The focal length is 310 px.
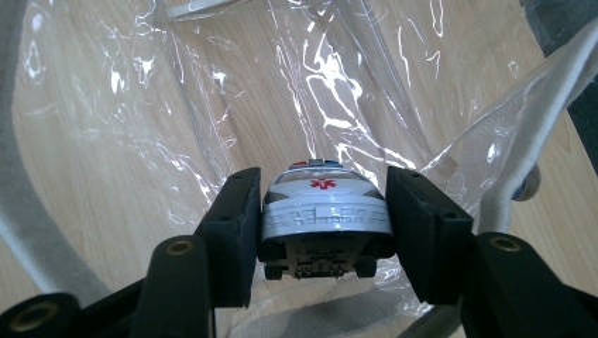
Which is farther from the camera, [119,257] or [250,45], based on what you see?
[250,45]

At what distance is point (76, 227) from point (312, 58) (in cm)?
24.6

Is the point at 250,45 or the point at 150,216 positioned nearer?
the point at 150,216

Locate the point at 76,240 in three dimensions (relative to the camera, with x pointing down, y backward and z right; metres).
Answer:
(0.057, -0.244, -0.178)

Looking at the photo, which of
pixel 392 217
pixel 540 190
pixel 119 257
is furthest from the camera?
pixel 540 190

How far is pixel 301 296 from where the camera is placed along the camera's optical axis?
0.859 feet

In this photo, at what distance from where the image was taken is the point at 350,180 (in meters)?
0.097

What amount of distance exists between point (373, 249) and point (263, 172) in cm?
18.7

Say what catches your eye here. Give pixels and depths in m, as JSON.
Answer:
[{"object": "white toy ambulance car", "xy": [325, 207], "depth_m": 0.086}]

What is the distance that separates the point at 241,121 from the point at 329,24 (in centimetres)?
12.5

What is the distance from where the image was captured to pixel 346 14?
293 mm

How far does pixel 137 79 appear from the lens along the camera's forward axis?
0.263 metres

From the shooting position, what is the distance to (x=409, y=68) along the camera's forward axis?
29.6cm

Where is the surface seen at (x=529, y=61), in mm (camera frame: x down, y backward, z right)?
(-111, -315, 239)

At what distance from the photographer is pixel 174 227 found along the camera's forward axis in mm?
255

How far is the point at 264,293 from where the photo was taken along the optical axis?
0.848 ft

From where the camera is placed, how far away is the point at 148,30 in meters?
0.269

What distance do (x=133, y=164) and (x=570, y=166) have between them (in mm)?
418
